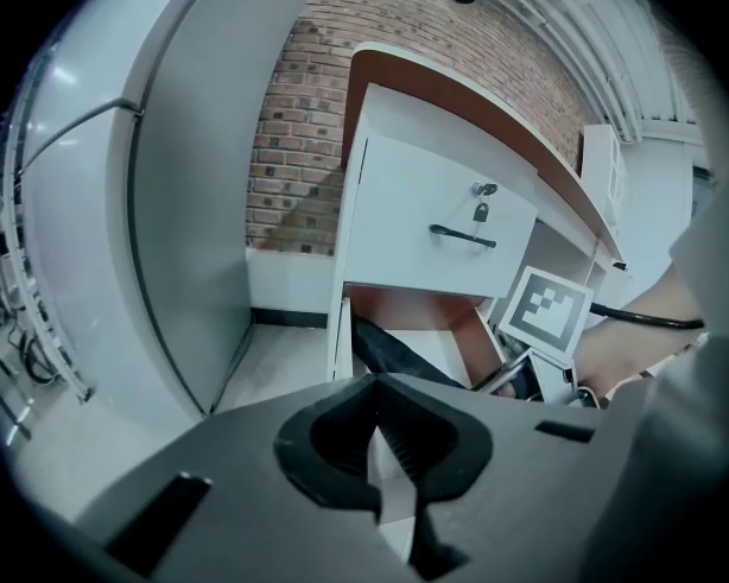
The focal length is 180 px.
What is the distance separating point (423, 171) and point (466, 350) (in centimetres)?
37.3

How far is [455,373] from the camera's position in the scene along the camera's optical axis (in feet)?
1.152

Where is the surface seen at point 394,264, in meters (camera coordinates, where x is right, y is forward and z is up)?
(0.040, 0.231, 0.036)

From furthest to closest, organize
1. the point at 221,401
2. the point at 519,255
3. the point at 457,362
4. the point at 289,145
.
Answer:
the point at 289,145, the point at 221,401, the point at 457,362, the point at 519,255

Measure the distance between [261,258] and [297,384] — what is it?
53.5 centimetres

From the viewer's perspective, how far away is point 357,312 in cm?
33.5

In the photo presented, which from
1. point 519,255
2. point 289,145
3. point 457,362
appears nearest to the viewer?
point 519,255

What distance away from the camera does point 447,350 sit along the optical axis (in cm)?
38.4

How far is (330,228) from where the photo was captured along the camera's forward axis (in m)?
0.738

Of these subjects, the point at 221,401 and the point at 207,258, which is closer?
the point at 207,258

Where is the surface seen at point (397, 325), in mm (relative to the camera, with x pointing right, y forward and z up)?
(71, 384, -76)

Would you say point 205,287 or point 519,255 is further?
point 205,287

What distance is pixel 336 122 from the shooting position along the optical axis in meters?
0.546

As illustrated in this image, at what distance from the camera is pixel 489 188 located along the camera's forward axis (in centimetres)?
17.0

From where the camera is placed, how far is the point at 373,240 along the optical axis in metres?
0.214

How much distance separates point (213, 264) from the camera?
1.399ft

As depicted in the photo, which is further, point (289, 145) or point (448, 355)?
point (289, 145)

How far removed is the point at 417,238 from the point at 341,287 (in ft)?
0.400

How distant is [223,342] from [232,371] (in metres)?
0.122

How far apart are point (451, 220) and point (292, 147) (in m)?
0.710

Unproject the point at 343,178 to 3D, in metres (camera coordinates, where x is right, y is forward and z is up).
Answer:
(-0.088, 0.655, 0.458)

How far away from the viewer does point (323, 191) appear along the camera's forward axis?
66.6 cm

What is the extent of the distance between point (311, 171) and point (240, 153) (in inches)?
10.88
